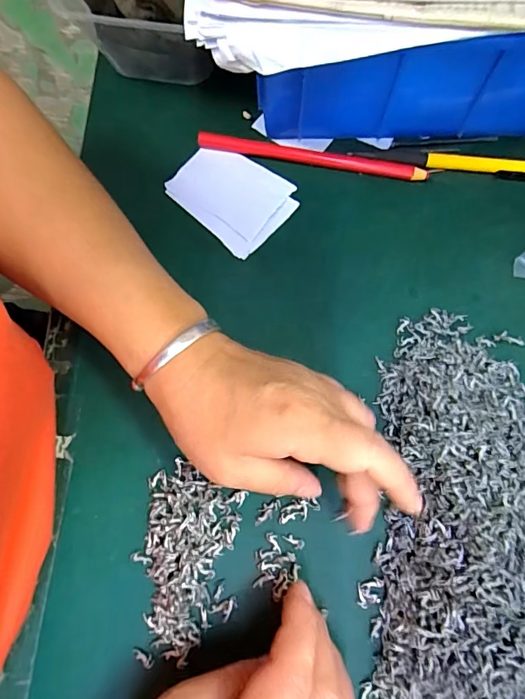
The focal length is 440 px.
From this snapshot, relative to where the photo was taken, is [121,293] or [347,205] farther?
[347,205]

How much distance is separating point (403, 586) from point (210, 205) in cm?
25.5

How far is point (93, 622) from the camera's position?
0.237 metres

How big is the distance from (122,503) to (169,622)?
6.7 cm

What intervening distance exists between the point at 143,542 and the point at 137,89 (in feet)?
1.030

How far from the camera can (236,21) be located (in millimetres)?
224

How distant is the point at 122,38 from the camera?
311 millimetres

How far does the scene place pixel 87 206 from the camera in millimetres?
223

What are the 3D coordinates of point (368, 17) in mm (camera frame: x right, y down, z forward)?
(53, -167, 221)

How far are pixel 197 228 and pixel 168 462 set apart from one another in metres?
0.154

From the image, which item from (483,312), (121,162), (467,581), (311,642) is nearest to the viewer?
(311,642)

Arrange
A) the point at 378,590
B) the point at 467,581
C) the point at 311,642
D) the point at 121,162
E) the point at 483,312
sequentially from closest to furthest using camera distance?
1. the point at 311,642
2. the point at 467,581
3. the point at 378,590
4. the point at 483,312
5. the point at 121,162

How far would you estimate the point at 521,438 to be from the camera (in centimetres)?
25.0

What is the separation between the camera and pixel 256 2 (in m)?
0.222

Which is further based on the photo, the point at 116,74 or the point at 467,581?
the point at 116,74

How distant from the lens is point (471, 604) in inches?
8.42

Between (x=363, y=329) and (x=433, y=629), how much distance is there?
162 mm

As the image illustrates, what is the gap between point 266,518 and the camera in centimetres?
24.9

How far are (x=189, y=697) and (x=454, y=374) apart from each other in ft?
0.674

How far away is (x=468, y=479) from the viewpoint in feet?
0.741

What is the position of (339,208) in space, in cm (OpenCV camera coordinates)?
(5.2, -9.5, 29.7)

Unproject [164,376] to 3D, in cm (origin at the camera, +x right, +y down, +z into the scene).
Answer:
(-4.7, 1.3, 21.1)

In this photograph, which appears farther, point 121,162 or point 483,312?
point 121,162
